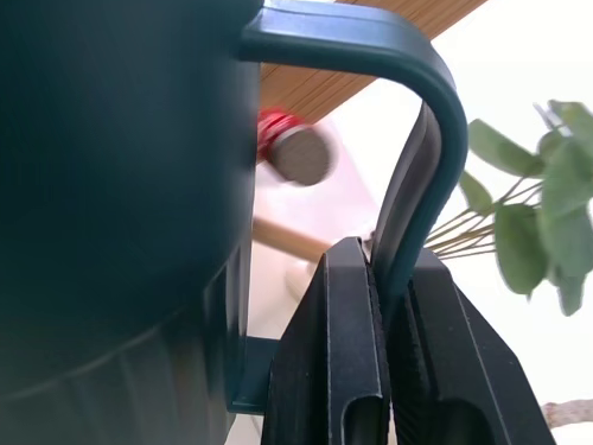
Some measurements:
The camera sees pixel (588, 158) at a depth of thirteen inches.
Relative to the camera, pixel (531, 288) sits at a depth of fourteen inches.
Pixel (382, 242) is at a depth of three inches.
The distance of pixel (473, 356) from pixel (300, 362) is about one inch.
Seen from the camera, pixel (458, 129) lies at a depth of two inches.
